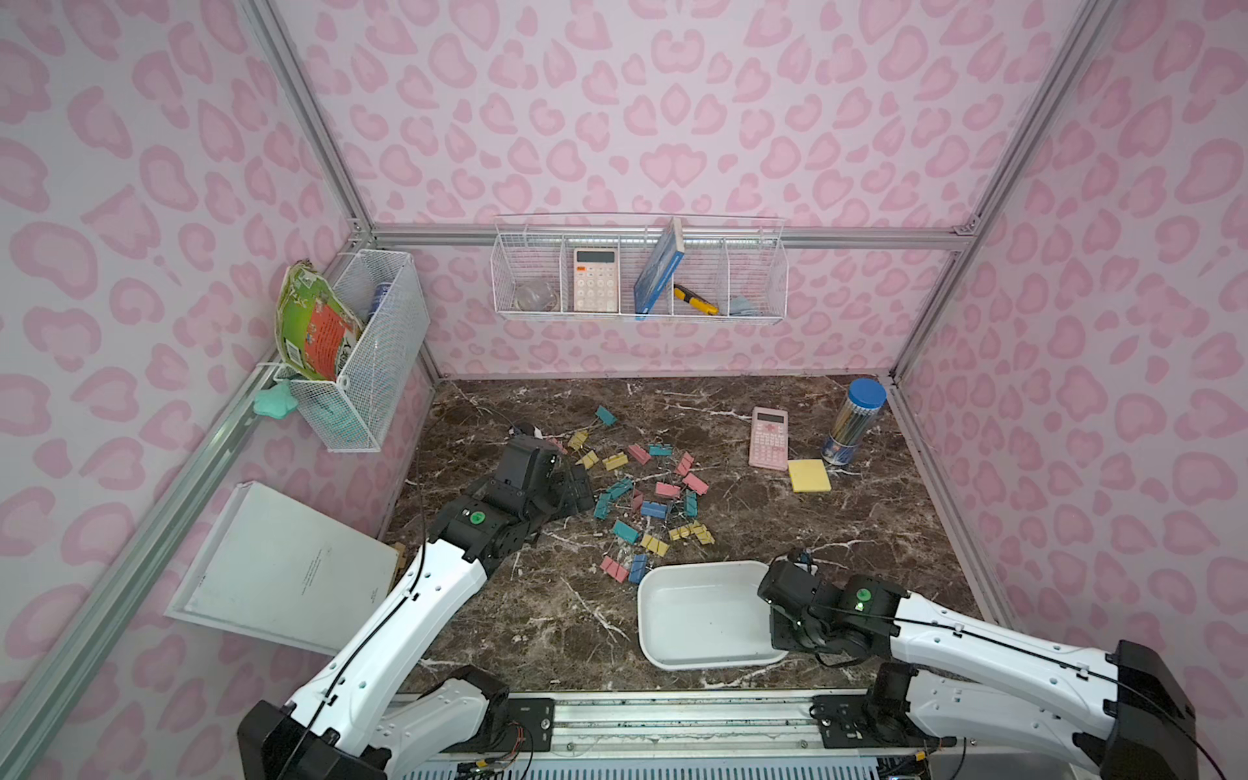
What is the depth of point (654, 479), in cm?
103.6
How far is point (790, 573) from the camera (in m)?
0.62
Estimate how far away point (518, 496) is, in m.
0.56
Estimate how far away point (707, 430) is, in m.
1.12
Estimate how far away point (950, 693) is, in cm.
59.9
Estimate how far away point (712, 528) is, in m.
0.97
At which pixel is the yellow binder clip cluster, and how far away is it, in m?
(699, 530), 0.915 m
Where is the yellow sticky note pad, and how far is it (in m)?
(806, 476), 1.036 m
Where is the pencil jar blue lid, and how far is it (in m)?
(866, 397), 0.912 m
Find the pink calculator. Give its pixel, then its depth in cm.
(768, 439), 108.1 cm
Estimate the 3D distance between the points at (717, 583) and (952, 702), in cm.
37.1
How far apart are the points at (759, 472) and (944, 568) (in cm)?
37.9
